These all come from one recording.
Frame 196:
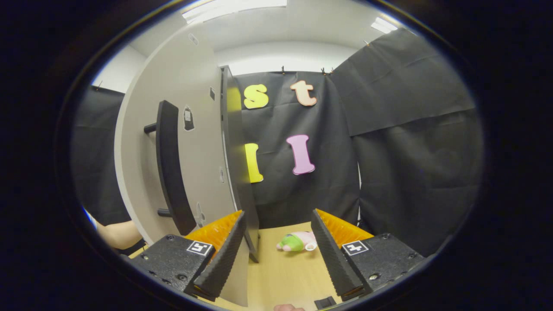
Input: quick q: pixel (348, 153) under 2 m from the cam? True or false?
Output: True
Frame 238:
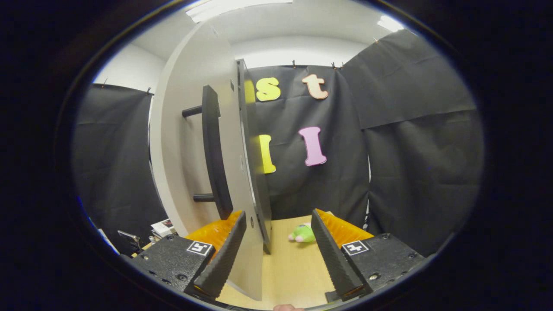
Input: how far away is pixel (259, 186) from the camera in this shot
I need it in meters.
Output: 0.503 m
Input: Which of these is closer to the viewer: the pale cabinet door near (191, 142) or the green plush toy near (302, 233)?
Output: The pale cabinet door
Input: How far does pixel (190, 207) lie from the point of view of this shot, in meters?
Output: 0.105 m
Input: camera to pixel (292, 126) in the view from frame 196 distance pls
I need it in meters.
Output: 0.997 m
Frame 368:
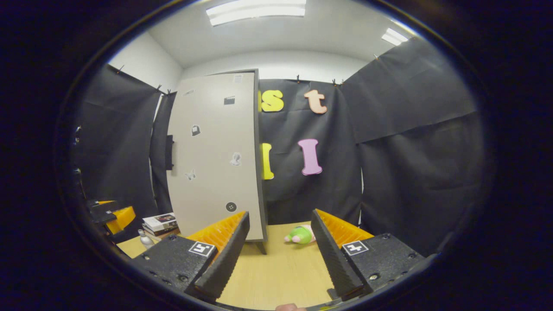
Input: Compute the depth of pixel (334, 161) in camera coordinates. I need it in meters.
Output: 1.040 m
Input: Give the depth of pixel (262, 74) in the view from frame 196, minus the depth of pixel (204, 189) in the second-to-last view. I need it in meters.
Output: 0.868 m
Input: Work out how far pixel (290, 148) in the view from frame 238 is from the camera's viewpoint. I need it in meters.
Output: 0.986 m
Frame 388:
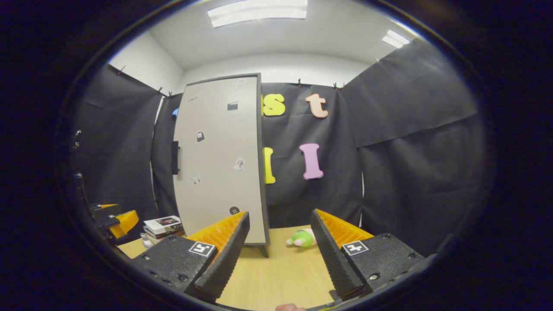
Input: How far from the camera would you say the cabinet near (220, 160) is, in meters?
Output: 0.472 m
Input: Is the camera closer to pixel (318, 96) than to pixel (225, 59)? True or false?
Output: True
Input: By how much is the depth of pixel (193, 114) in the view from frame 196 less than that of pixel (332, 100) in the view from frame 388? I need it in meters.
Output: 0.904 m
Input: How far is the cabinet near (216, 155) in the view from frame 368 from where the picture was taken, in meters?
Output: 0.467 m
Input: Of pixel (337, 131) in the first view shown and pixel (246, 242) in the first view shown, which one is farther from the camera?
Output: Pixel (337, 131) in the first view shown
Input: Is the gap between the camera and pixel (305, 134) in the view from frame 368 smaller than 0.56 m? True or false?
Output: False
